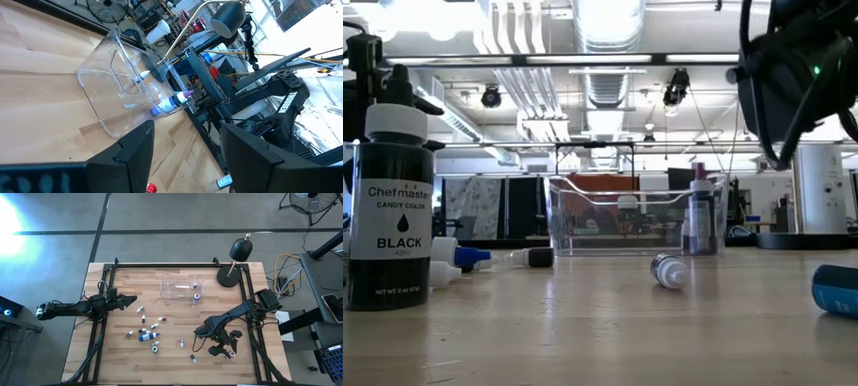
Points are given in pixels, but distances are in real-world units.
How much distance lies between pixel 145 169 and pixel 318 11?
12.969 ft

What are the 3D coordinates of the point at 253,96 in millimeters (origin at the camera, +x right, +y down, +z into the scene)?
(306, -5, 655)

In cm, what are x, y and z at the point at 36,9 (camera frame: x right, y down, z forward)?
(-19.8, -12.8, 25.0)

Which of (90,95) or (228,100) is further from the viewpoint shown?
(228,100)

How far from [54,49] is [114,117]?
0.125 meters

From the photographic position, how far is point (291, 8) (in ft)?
9.864

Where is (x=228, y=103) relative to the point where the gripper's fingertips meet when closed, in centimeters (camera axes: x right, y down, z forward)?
(22.0, 0.2, 60.7)

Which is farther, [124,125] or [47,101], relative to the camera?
[124,125]

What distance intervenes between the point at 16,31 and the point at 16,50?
0.031m

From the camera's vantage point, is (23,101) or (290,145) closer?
(23,101)

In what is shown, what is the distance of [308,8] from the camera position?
2.783 m

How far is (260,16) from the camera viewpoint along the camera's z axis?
361.0 centimetres

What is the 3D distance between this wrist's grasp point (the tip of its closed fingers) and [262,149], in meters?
0.047

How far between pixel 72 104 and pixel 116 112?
0.067m

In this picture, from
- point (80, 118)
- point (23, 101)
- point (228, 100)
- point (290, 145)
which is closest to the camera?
point (23, 101)

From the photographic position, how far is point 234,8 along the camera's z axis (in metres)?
0.578

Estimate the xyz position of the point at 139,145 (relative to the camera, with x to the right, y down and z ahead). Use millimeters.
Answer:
(-14, 19, 71)

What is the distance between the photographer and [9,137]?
150mm

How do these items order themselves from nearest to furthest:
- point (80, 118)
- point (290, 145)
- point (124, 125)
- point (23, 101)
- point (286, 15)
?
1. point (23, 101)
2. point (80, 118)
3. point (124, 125)
4. point (290, 145)
5. point (286, 15)

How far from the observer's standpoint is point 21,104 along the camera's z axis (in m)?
0.170

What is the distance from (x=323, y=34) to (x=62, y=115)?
155.29 inches

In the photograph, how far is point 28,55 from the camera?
0.203 m

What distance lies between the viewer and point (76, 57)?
26.2 cm

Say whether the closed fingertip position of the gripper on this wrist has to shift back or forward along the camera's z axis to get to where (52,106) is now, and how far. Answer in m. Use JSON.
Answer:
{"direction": "forward", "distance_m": 0.084}

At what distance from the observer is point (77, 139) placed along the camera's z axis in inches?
7.76

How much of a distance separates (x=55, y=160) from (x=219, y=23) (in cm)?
58.9

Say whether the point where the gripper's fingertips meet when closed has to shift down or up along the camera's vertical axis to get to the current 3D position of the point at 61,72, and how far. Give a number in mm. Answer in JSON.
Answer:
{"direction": "up", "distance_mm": 54}
